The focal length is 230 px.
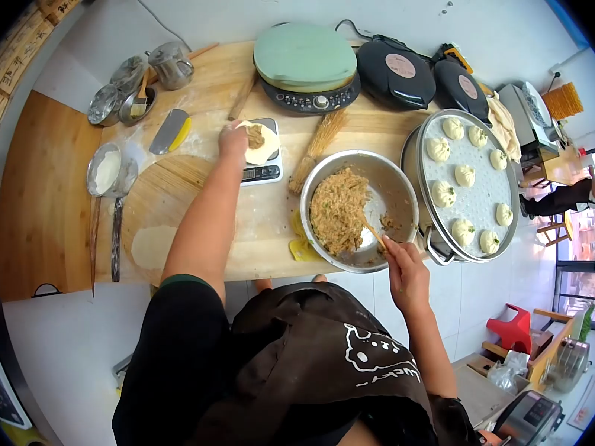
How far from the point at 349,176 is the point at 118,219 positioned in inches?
26.09

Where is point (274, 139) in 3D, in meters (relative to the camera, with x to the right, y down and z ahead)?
(-0.056, -0.210, 0.548)

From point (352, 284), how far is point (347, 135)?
1067mm

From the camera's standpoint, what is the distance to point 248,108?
58.1cm

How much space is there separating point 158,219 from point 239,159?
0.315m

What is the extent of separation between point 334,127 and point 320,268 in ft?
1.220

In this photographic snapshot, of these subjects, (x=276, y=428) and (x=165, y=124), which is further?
(x=165, y=124)

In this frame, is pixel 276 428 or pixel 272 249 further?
pixel 272 249

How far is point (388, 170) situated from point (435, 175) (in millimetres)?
141

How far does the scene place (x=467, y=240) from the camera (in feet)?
1.475

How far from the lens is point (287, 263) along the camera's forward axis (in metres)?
0.540

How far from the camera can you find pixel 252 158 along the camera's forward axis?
1.716 feet

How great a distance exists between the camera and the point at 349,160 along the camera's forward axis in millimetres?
521

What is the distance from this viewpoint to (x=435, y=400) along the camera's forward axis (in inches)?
8.44

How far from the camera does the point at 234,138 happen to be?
41.7 cm

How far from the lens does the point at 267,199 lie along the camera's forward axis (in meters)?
0.560

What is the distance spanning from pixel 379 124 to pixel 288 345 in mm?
623

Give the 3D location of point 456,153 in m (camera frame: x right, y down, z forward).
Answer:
(0.454, -0.205, 0.515)

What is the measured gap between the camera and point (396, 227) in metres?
0.522

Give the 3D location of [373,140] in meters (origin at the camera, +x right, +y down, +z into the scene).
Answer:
(0.214, -0.236, 0.594)
